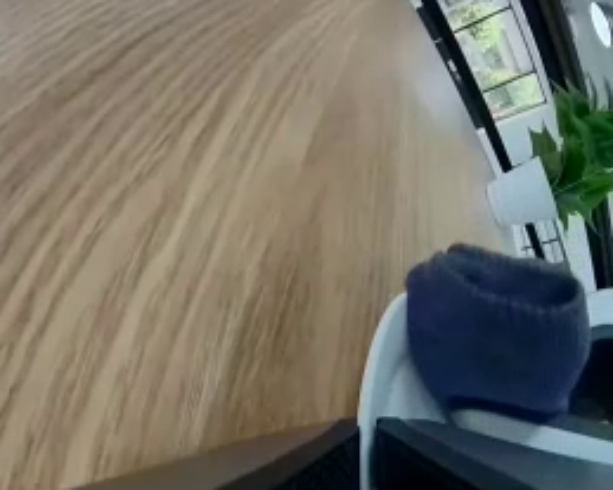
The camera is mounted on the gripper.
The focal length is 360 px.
Seen from the camera, pixel (240, 74) lies at a depth of 122 mm.
Looking through the camera, pixel (415, 20) is about 491 mm away.
Out of pixel (420, 157) and pixel (607, 185), the one further from the camera is pixel (607, 185).
